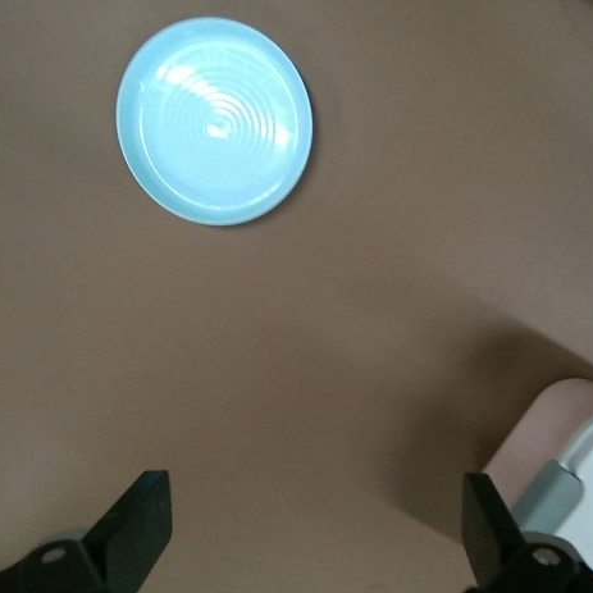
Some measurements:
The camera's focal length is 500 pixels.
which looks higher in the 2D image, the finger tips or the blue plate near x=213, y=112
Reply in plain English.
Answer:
In the 2D image, the blue plate near x=213, y=112 appears higher than the finger tips.
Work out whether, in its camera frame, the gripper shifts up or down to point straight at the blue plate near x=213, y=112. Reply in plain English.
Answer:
Up, in the image.
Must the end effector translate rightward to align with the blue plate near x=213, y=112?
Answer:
No
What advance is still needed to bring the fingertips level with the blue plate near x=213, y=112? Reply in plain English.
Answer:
That'd be 33.3 centimeters.
